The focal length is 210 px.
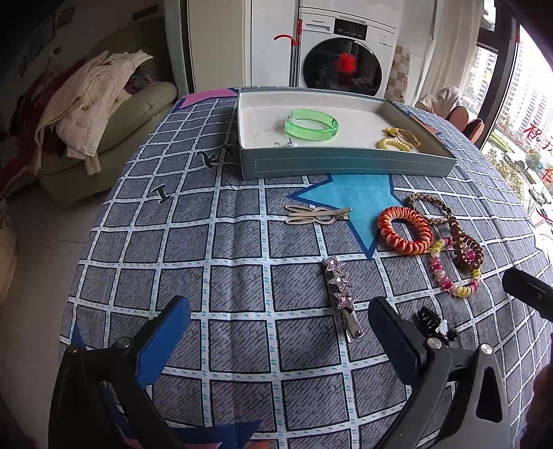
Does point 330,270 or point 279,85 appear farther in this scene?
point 279,85

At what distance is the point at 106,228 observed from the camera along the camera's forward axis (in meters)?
0.17

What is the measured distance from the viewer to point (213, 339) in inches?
4.62

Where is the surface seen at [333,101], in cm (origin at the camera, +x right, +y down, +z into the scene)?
(10.0, -24.8, 32.6)

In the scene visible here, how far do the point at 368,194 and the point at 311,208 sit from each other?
6.5 centimetres

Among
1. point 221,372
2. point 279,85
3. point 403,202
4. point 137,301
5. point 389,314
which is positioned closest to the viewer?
point 389,314

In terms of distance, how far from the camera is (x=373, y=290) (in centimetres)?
13.8

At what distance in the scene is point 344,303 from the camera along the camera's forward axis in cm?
12.6

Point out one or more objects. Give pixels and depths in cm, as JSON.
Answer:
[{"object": "tray", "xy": [345, 162], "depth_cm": 19.8}, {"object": "black clip", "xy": [433, 324], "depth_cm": 11.1}, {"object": "star clip", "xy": [340, 290], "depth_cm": 13.2}]

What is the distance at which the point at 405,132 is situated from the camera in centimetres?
28.5

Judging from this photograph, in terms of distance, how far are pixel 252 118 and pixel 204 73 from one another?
83.9 centimetres

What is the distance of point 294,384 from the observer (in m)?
0.10

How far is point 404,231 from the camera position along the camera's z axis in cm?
17.2

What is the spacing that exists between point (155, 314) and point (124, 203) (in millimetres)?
136

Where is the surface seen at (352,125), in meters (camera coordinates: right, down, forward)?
(0.115, -0.174, 0.288)

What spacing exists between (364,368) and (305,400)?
4.2cm

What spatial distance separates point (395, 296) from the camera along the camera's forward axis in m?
0.14

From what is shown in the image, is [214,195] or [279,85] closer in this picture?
[214,195]
